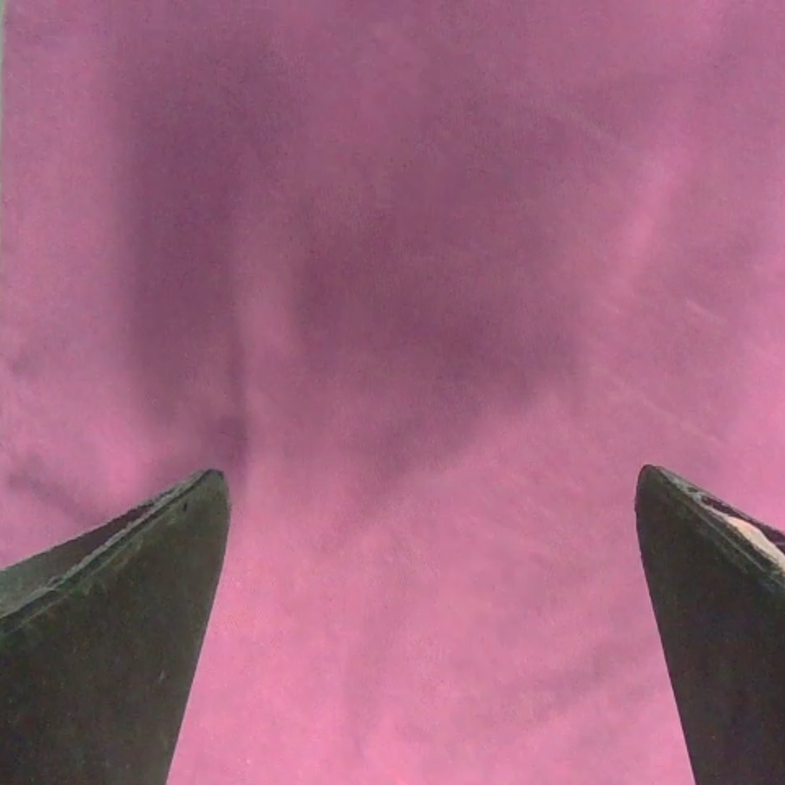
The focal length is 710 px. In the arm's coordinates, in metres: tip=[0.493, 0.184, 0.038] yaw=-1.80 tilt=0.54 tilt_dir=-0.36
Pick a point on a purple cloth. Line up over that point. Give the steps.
Purple cloth: at (448, 260)
Where the gripper would land: (422, 442)
Gap right in the picture ~ 0.006 m
Gap up in the picture ~ 0.043 m
Picture right, in the arm's axes = (cos(yaw), sin(yaw)) = (cos(-1.80), sin(-1.80)) = (-0.227, -0.974)
Picture up, in the arm's axes = (-sin(yaw), cos(yaw)) = (0.974, -0.227)
Move = gap right * picture right + gap up * picture up = 0.006 * (-0.227, -0.974) + 0.043 * (0.974, -0.227) = (0.041, -0.016) m
Goal = tip + move = (0.493, 0.184) + (0.041, -0.016) = (0.534, 0.168) m
Distance to move = sqrt(0.041**2 + (-0.016)**2) = 0.044 m
Lined up before moving (within 0.02 m)? 0.044 >= 0.02, so no
